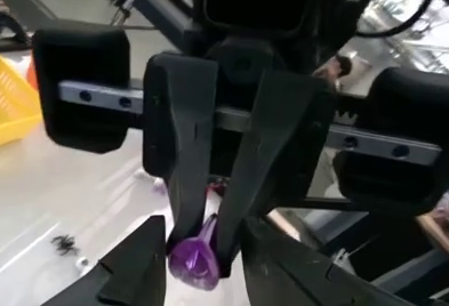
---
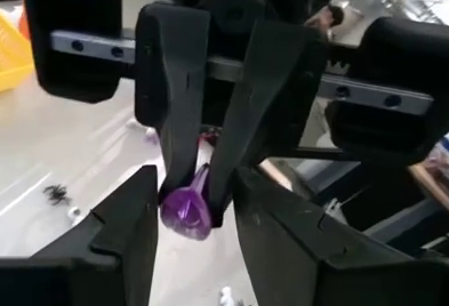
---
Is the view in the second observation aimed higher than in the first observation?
No
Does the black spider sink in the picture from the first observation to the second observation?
No
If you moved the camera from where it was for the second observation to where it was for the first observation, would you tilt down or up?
Up
